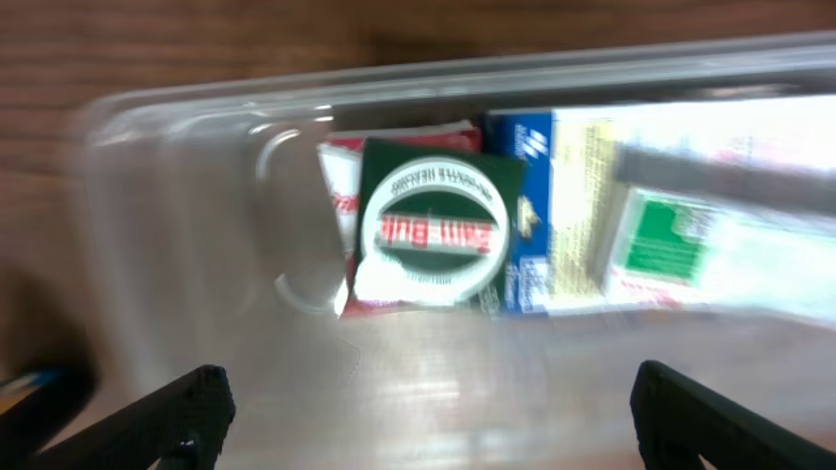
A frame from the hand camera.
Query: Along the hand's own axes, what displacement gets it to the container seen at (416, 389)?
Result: 0.3 centimeters left, then 12.7 centimeters down, then 12.1 centimeters forward
